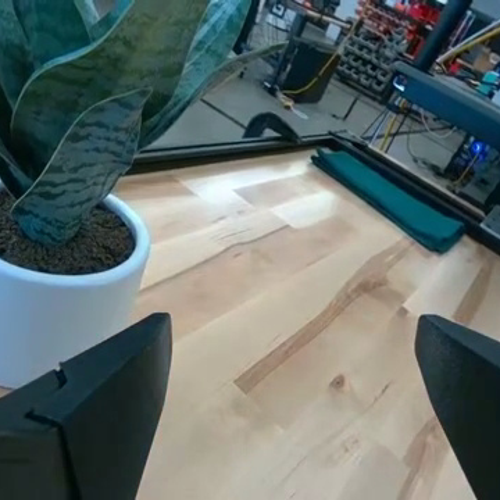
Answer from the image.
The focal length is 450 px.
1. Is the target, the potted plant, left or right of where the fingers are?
Left
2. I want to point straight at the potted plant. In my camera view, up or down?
Up
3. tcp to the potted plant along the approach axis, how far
0.080 metres
